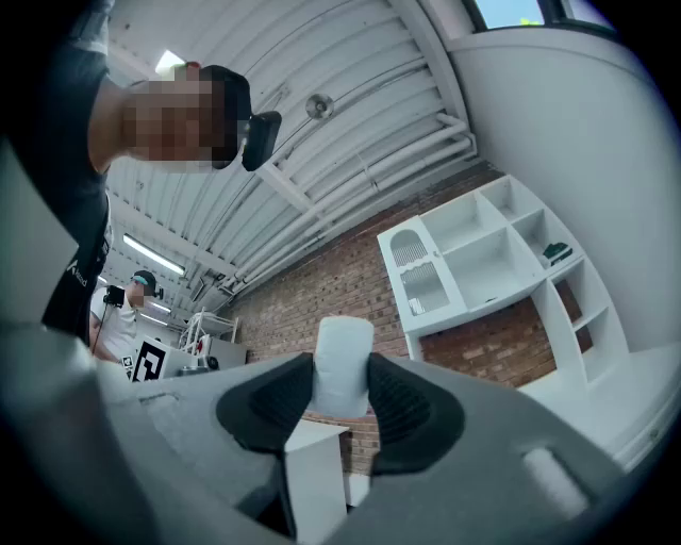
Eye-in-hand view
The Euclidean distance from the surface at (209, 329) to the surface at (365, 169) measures 379 cm.
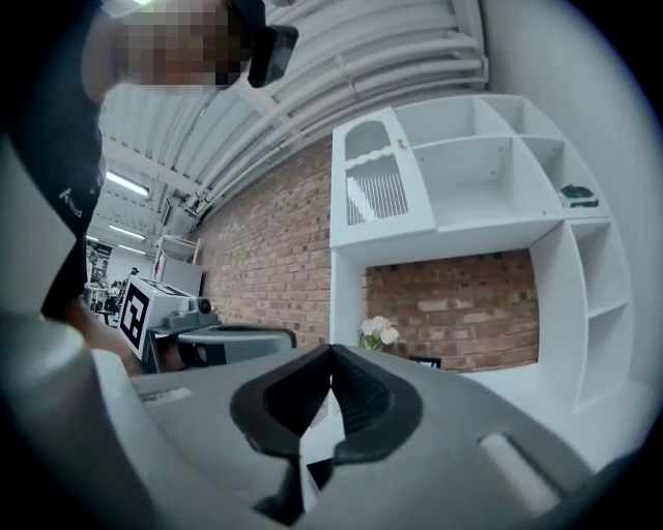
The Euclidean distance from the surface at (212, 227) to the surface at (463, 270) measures 303 cm.
